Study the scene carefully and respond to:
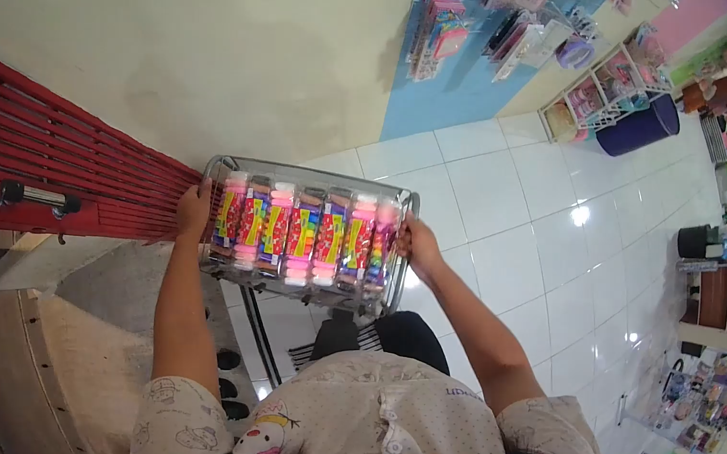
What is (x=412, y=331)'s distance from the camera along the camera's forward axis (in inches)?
31.15

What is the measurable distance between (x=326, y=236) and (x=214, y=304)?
100.4 centimetres

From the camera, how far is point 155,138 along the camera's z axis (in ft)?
2.177

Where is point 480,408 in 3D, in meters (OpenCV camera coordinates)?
(0.116, 0.172, 0.227)

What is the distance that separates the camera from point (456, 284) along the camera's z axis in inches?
17.68

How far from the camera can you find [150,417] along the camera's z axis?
0.164 metres

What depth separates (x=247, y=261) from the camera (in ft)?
1.946

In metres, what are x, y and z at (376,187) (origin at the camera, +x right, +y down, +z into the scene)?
(0.027, -0.083, 0.611)

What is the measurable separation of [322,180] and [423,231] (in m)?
0.236

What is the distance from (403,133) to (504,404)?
48.44 inches

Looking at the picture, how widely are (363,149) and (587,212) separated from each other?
4.703 ft

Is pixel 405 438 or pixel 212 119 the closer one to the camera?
pixel 405 438

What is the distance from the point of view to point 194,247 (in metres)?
0.440

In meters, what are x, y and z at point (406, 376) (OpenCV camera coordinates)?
(0.049, 0.162, 0.291)

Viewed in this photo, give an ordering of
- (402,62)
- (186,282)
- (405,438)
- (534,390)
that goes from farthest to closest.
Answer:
1. (402,62)
2. (186,282)
3. (534,390)
4. (405,438)

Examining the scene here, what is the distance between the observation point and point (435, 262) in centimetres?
48.6

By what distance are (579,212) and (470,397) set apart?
1.709m

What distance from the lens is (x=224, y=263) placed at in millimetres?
591

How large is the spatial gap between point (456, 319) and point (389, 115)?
33.75 inches

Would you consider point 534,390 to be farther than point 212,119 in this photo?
No

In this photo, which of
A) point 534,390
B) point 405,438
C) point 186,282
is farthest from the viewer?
point 186,282

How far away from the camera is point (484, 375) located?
366 millimetres
